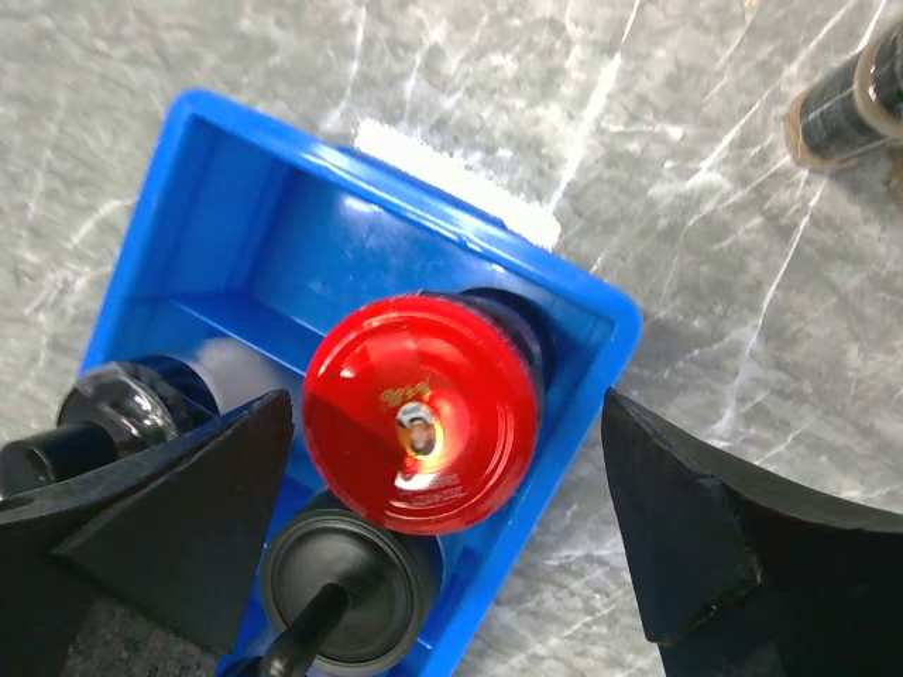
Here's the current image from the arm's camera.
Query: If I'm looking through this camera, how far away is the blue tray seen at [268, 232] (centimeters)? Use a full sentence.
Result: The blue tray seen at [268, 232] lies at roughly 29.7 centimeters from the camera.
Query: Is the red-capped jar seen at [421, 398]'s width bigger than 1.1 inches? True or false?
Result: True
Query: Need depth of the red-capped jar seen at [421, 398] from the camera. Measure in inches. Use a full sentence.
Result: The camera sees the red-capped jar seen at [421, 398] at a depth of 5.8 inches.
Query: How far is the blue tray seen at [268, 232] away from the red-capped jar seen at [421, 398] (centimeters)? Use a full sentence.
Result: The straight-line distance between the blue tray seen at [268, 232] and the red-capped jar seen at [421, 398] is 19.1 centimeters.
